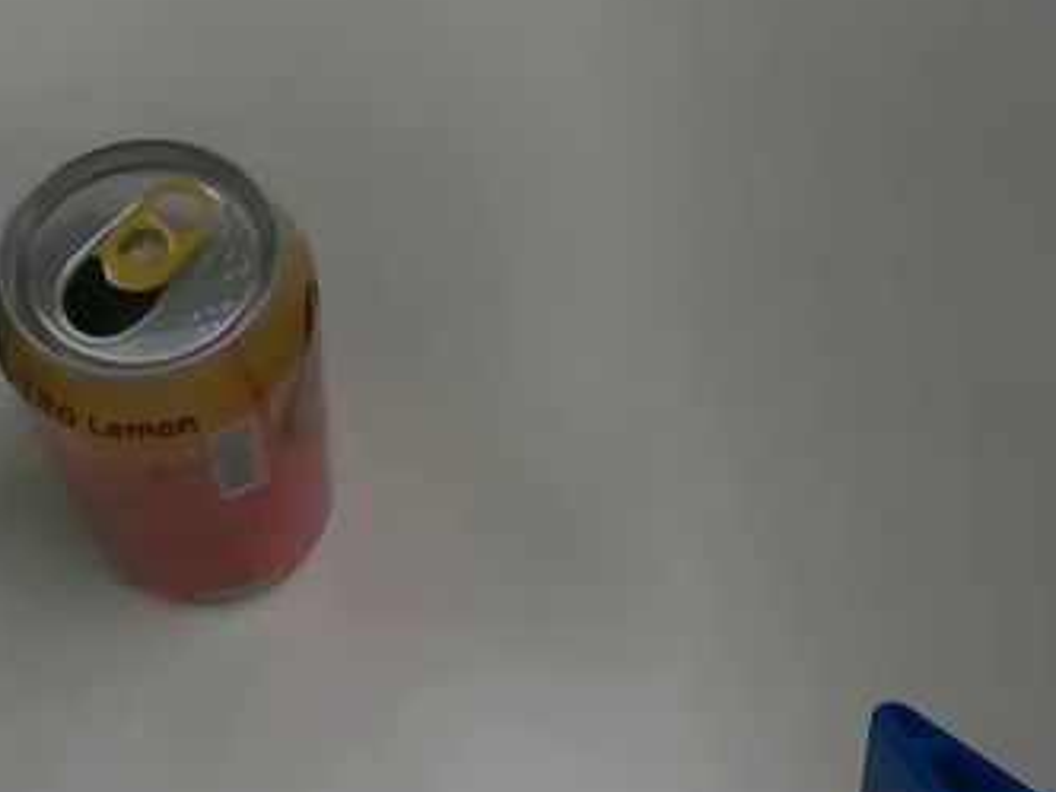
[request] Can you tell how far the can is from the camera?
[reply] 23.8 centimeters
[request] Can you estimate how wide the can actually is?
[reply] 6.2 centimeters
